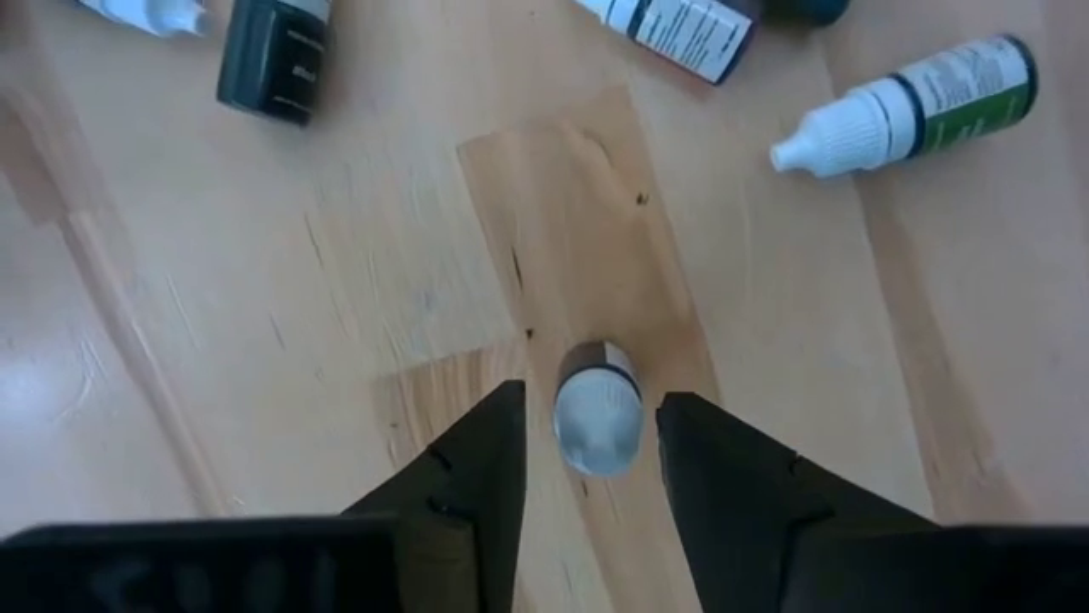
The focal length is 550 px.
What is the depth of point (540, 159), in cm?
13.0
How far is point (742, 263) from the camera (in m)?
0.132
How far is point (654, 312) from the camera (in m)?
0.135
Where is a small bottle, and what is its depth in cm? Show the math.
Pixel: (599, 401)
Endpoints: (555, 408), (642, 408)
Size in pixels = 642 - 555 = 87 px
Actual size ≈ 1.7 cm
Depth = focal length * actual size / size in pixels = 550 * 1.7 / 87 = 10.7 cm
